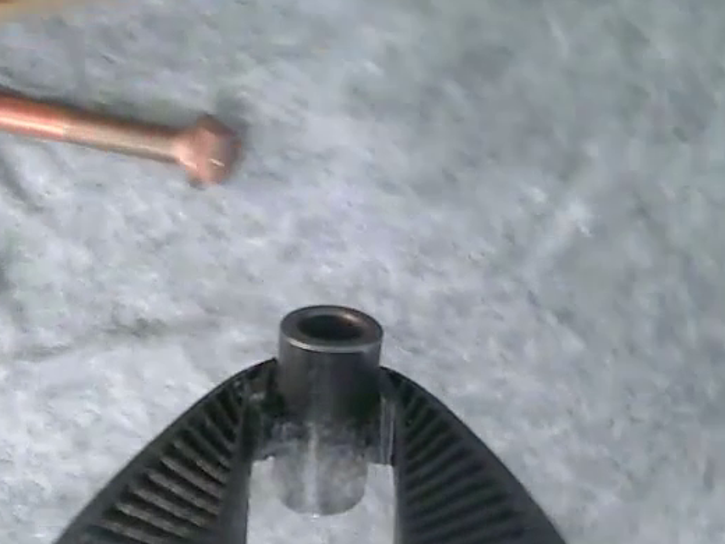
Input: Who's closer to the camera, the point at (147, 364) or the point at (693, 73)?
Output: point at (693, 73)
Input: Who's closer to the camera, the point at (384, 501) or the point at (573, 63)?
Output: point at (573, 63)
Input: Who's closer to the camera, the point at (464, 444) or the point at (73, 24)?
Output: point at (464, 444)
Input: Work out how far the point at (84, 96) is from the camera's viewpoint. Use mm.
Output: 180
